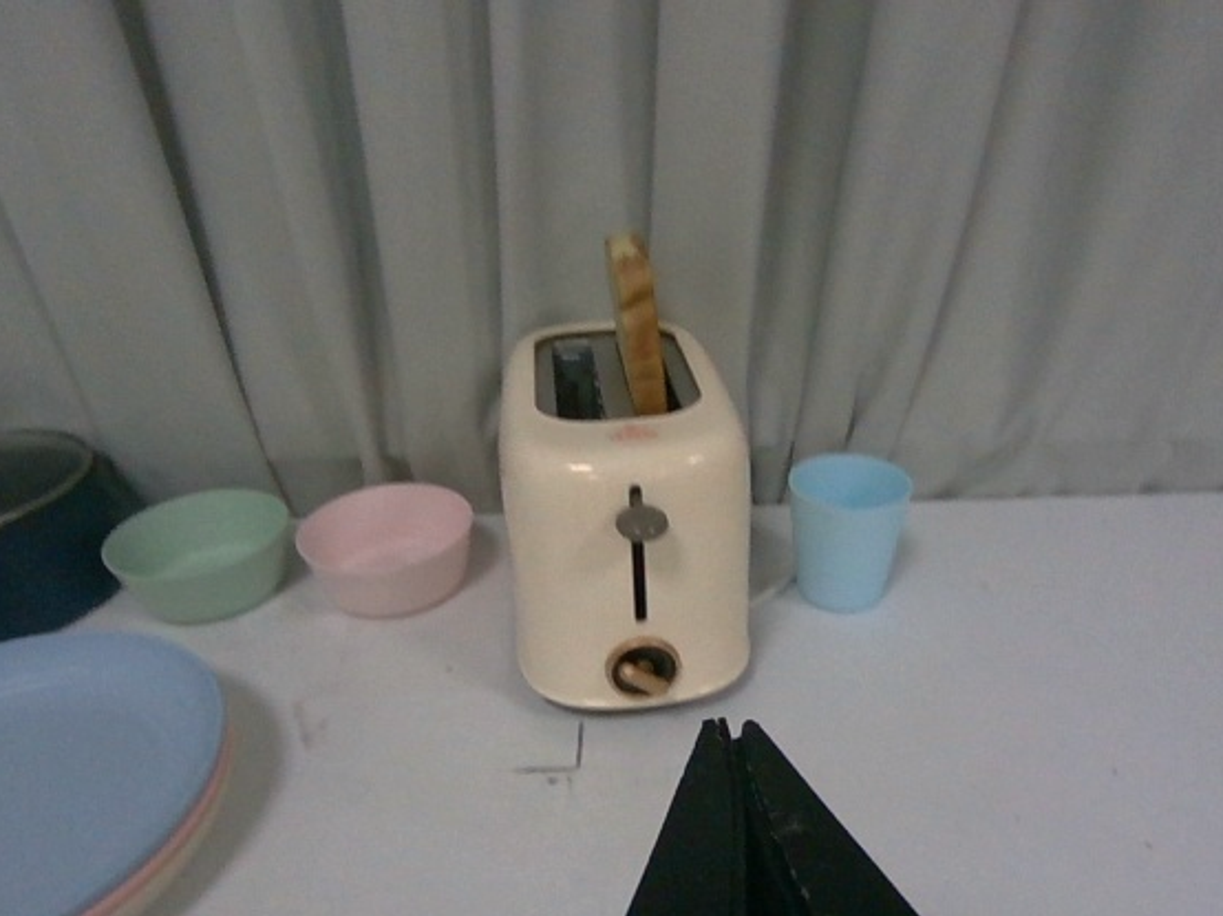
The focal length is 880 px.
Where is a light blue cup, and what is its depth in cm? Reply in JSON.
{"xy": [855, 524], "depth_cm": 53.0}
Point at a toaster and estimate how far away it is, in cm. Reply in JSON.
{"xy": [625, 502], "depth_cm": 42.1}
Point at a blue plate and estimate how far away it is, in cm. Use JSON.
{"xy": [65, 744], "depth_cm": 47.3}
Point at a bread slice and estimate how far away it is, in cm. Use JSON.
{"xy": [630, 270], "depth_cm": 46.0}
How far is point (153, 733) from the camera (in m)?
0.474
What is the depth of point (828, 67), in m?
0.511
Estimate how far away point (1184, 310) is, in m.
0.587
